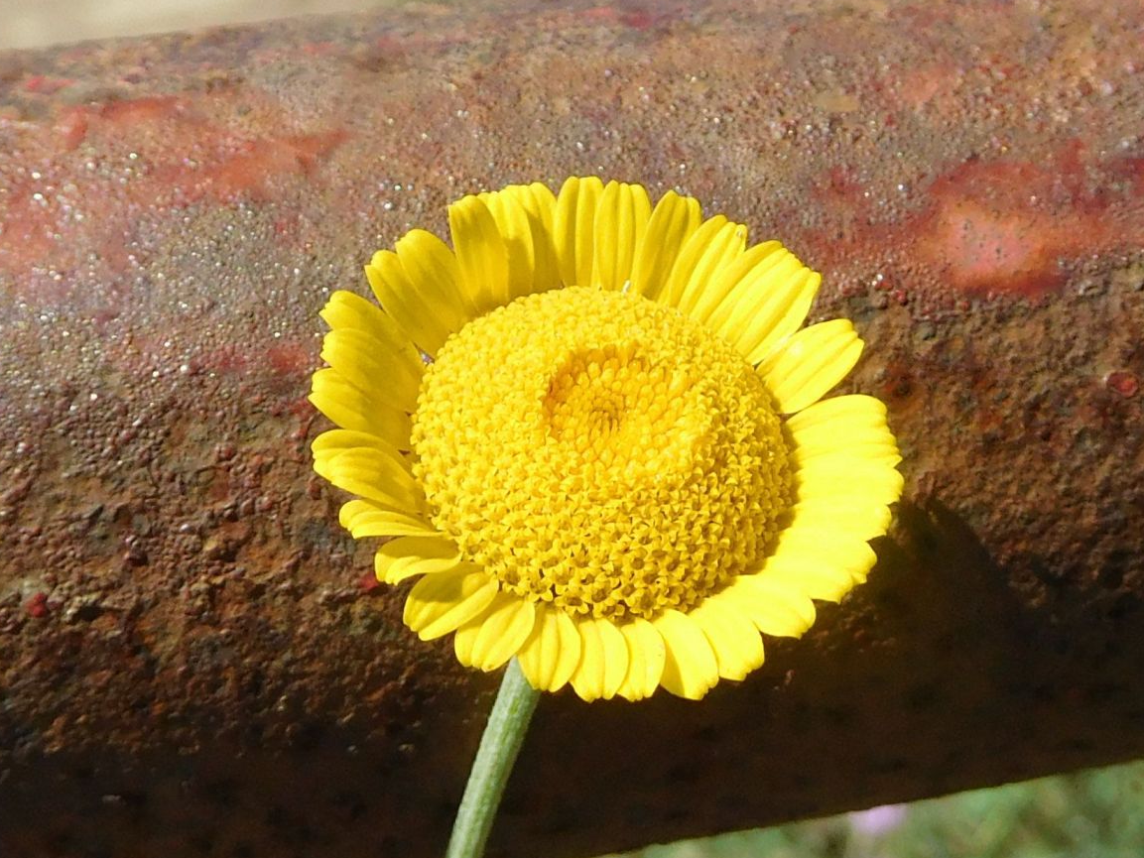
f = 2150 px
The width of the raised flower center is 22 mm.
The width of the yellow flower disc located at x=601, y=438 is 34 mm.
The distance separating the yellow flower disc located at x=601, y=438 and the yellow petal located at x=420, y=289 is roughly 14 mm.
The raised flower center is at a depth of 122 mm.
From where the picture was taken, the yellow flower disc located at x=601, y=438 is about 122 mm away.
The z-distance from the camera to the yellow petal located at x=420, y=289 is 125 mm.
